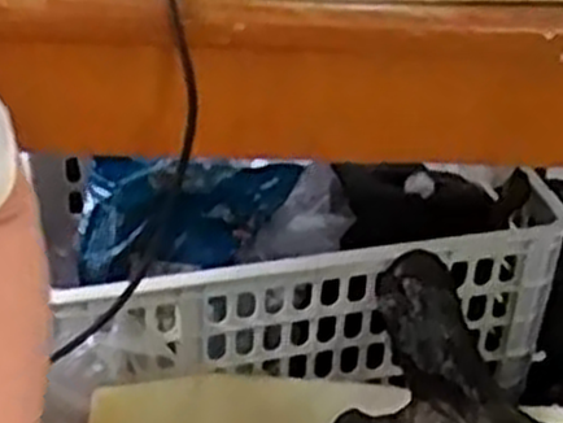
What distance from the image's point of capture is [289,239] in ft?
3.15

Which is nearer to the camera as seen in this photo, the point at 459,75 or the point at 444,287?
the point at 459,75

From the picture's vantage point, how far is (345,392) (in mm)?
947

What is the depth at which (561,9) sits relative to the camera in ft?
1.96

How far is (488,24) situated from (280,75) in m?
0.12

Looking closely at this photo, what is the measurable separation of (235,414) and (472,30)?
0.42 m

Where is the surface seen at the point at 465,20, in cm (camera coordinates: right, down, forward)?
(10.6, -11.0, 59.2)

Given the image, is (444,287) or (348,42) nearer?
(348,42)

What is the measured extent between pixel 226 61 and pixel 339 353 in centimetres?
42.2

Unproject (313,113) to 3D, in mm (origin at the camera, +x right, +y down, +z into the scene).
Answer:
(19, -60, 630)

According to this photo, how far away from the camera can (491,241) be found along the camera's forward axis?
0.93 metres

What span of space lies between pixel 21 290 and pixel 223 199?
0.58 metres

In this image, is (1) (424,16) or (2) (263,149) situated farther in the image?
(2) (263,149)

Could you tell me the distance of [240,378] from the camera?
3.019 ft

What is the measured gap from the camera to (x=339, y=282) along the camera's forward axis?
92.0 centimetres

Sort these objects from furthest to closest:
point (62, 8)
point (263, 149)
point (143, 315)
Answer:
1. point (143, 315)
2. point (263, 149)
3. point (62, 8)

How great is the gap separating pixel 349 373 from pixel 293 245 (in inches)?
5.21

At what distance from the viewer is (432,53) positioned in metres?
0.60

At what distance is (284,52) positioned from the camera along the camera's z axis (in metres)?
0.61

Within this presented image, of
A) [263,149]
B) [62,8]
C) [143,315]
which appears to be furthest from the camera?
[143,315]

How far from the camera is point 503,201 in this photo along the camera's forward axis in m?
1.01

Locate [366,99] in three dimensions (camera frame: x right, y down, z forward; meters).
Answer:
(0.051, -0.067, 0.618)

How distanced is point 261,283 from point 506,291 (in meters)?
0.24
